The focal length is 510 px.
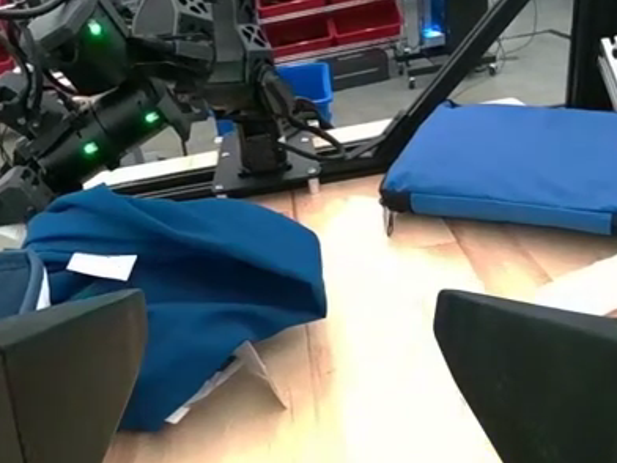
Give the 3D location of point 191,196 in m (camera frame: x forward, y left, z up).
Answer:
(0.606, 0.143, 0.043)

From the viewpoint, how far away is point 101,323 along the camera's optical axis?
3.32 inches

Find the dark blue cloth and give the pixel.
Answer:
(183, 263)

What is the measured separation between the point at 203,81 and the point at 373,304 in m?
0.249

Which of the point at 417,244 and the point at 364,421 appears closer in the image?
the point at 364,421

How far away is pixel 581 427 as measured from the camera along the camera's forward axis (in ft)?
0.248

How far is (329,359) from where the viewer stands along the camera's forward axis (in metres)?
0.355

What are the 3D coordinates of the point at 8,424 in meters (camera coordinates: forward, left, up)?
(0.059, 0.037, -0.024)

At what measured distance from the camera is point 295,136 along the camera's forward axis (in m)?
0.657

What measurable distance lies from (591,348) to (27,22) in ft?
1.461

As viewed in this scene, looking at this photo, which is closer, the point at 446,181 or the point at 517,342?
the point at 517,342

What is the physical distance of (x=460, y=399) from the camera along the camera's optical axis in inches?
12.31

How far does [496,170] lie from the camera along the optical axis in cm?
45.5

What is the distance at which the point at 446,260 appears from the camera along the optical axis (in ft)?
1.439

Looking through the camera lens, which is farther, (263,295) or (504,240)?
(504,240)

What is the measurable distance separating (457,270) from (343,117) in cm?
294.2

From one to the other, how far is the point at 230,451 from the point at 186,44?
0.325 metres

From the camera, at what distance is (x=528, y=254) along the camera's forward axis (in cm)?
42.9
